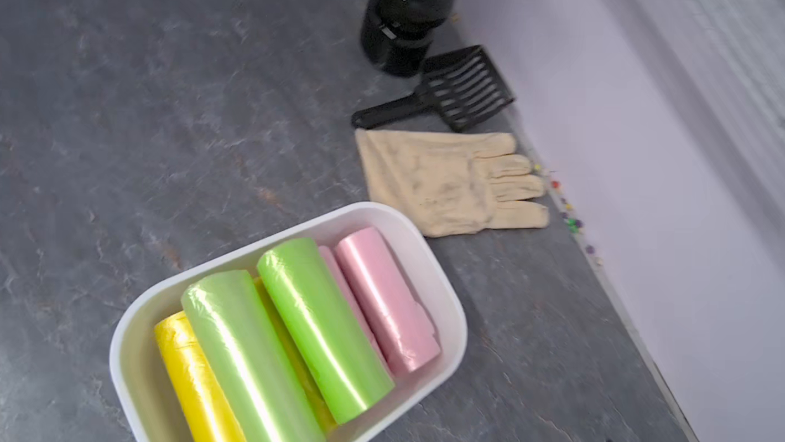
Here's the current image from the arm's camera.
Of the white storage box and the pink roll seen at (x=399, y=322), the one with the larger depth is the pink roll.
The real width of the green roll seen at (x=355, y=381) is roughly 4.6 cm.
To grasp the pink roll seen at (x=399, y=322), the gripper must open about 4.6 cm.
